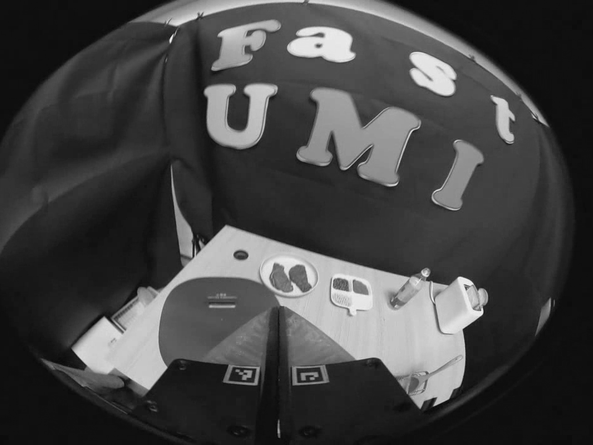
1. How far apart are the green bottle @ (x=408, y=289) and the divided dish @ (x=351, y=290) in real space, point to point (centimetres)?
20.8
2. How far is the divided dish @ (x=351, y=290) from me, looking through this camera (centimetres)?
65.6
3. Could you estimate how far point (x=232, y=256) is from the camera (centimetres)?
69.9
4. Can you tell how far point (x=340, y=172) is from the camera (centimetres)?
67.8
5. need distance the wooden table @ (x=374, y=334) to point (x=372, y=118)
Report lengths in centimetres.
79.1
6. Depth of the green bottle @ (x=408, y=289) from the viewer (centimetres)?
55.6
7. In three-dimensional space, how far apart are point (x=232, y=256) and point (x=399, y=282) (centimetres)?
73.0
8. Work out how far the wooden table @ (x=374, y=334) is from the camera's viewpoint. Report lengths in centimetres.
49.9
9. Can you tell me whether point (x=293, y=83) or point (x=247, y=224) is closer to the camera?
point (x=293, y=83)
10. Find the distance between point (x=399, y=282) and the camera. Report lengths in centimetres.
76.7
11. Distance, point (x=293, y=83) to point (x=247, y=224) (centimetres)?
72.5
